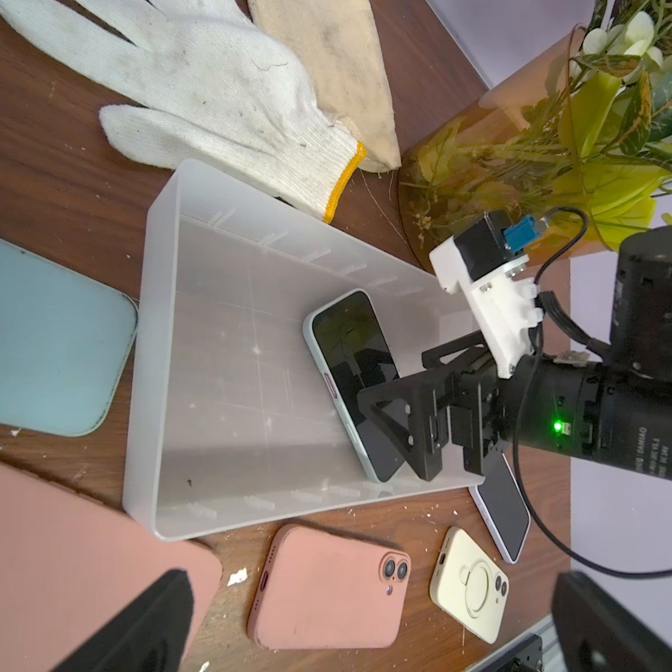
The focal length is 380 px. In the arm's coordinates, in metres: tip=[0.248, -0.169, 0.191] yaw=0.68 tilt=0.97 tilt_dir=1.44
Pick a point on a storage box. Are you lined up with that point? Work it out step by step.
Storage box: pixel (242, 453)
Going straight down, the gripper lands at: (145, 481)
Offset right in the picture: about 0.058 m
Offset up in the picture: about 0.010 m
Picture right, in the arm's axes = (cos(yaw), sin(yaw)) = (cos(0.68), sin(0.68)) = (0.778, 0.629)
Picture up, in the arm's axes = (-sin(yaw), cos(yaw)) = (-0.629, 0.778)
Move = offset right * picture right + offset up * picture up = 0.058 * (0.778, 0.629) + 0.010 * (-0.629, 0.778) = (0.039, 0.044) m
Goal = tip + move = (0.248, -0.169) + (0.039, 0.044) = (0.287, -0.125) m
Distance to move = sqrt(0.039^2 + 0.044^2) = 0.059 m
Lined up (within 0.02 m)? 0.059 >= 0.02, so no
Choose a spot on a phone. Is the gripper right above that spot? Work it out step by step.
Phone: pixel (331, 589)
Going straight down, the gripper lands at: (145, 481)
Offset right in the picture: about 0.133 m
Offset up in the picture: about -0.091 m
Picture right, in the arm's axes = (cos(yaw), sin(yaw)) = (cos(0.68), sin(0.68)) = (0.778, 0.629)
Picture up, in the arm's axes = (-sin(yaw), cos(yaw)) = (-0.629, 0.778)
Move = offset right * picture right + offset up * picture up = 0.133 * (0.778, 0.629) + (-0.091) * (-0.629, 0.778) = (0.161, 0.013) m
Goal = tip + move = (0.248, -0.169) + (0.161, 0.013) = (0.409, -0.156) m
Distance to move = sqrt(0.161^2 + 0.013^2) = 0.162 m
Lined up (within 0.02 m)? 0.162 >= 0.02, so no
